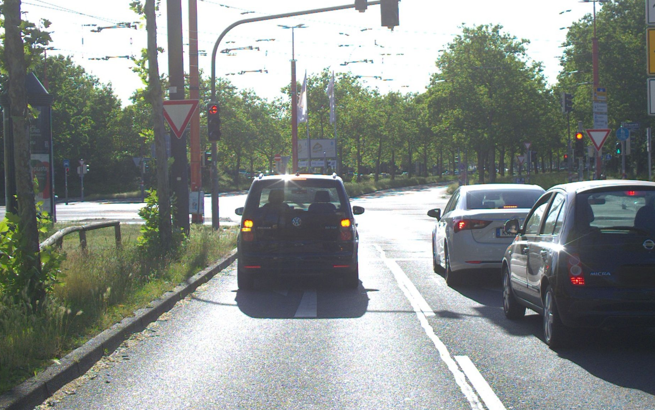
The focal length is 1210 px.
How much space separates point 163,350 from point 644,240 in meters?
4.38

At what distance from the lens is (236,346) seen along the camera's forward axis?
1133cm

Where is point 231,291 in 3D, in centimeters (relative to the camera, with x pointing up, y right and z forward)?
(-119, -134, 1690)

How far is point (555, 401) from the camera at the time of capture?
8.43 m

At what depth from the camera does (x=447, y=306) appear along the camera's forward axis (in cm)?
1476

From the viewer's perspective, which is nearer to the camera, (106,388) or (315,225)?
(106,388)

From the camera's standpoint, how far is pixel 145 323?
1203 centimetres

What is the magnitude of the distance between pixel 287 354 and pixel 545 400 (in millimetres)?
2957

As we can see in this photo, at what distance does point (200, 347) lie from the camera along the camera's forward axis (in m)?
11.3

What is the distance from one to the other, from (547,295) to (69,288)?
17.1 feet

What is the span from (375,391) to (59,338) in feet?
9.64

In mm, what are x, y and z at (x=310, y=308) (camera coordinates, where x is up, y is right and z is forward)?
(-1244, -206, 14653)

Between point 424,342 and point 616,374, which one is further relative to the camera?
point 424,342

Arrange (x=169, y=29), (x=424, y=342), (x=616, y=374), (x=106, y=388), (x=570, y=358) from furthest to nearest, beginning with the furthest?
1. (x=169, y=29)
2. (x=424, y=342)
3. (x=570, y=358)
4. (x=616, y=374)
5. (x=106, y=388)

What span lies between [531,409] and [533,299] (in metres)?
4.20

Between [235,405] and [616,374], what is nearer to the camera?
[235,405]

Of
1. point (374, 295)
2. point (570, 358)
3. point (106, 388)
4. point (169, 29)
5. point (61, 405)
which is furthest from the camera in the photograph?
point (169, 29)

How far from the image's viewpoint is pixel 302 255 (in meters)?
16.5

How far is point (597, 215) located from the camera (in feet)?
38.3

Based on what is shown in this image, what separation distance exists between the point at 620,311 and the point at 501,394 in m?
2.34

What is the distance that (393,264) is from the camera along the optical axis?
22014 mm

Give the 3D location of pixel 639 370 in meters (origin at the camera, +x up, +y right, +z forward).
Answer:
(-1.34, 2.56, 9.97)

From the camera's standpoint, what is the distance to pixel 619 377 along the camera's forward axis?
9522mm
